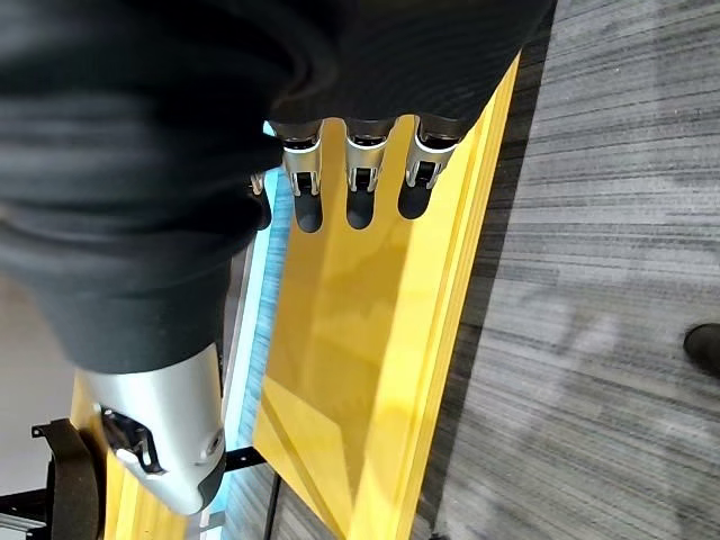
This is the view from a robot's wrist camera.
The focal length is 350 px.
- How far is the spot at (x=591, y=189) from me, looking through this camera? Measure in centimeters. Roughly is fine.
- 52 centimeters.
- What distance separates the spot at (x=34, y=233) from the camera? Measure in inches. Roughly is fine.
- 2 inches.
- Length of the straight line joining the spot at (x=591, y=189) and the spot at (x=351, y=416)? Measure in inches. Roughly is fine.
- 20 inches.
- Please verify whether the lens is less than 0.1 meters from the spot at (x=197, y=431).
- Yes.
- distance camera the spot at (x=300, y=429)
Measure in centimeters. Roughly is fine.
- 74 centimeters.
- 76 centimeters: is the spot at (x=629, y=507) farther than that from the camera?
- No.
